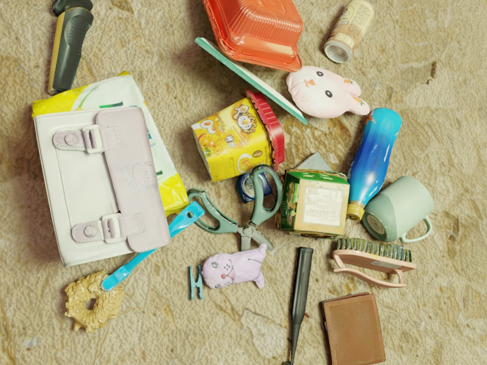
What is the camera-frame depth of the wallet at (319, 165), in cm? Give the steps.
Edges: (298, 164), (343, 233)
Real span across the line of sight ≈ 14.5 cm
Span in the image = √((343 − 298)² + (233 − 164)²) = 82 px
Focal length ≈ 470 px
Distance from the camera = focal length × real span / span in the image = 470 × 14.5 / 82 = 83.1 cm
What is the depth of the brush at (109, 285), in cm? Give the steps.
Edges: (65, 305), (204, 212)
Real span across the line of sight ≈ 24.7 cm
Span in the image = √((204 − 65)² + (305 − 212)²) = 167 px
Distance from the camera = focal length × real span / span in the image = 470 × 24.7 / 167 = 69.5 cm
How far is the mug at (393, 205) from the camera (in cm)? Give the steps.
Edges: (364, 208), (433, 208)
Real span across the line of sight ≈ 12.3 cm
Span in the image = 433 − 364 = 69 px
Distance from the camera = focal length × real span / span in the image = 470 × 12.3 / 69 = 83.8 cm
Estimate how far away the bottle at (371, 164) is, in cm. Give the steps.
Edges: (388, 108), (351, 219)
Real span across the line of sight ≈ 20.9 cm
Span in the image = √((388 − 351)² + (219 − 108)²) = 117 px
Distance from the camera = focal length × real span / span in the image = 470 × 20.9 / 117 = 84.0 cm
